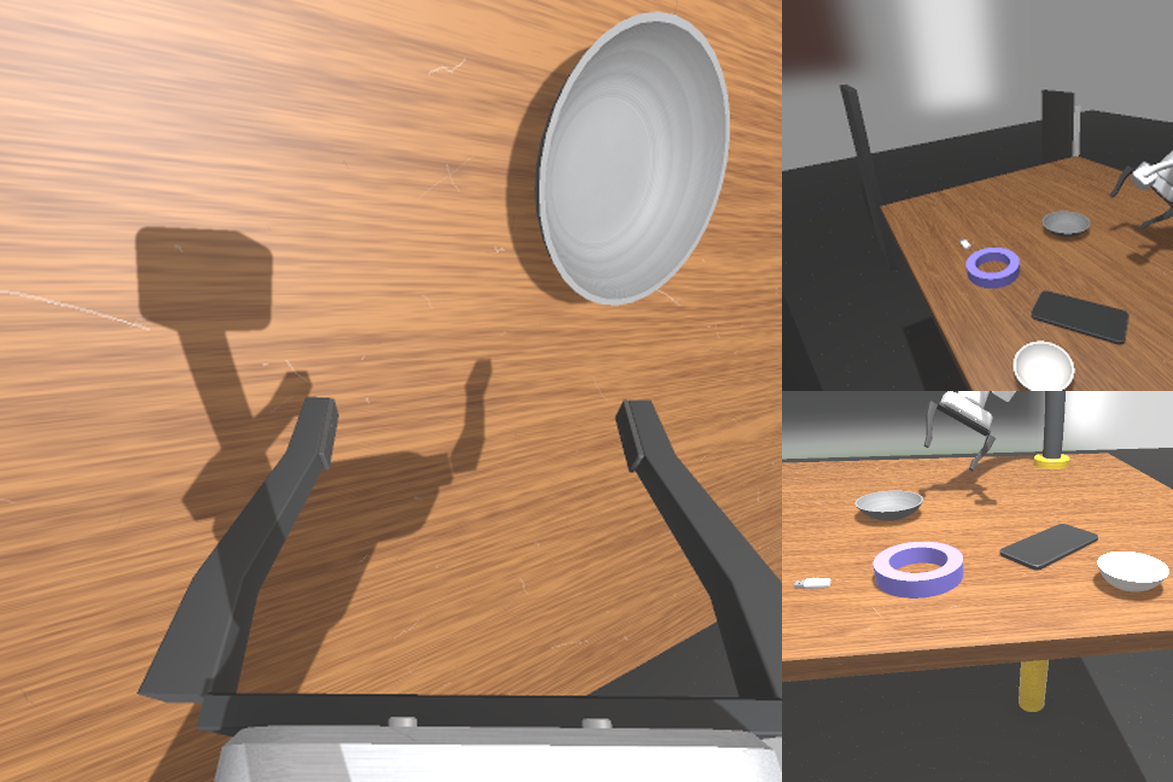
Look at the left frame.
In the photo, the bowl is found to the right of the gripper.
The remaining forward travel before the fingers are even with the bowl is 15 centimeters.
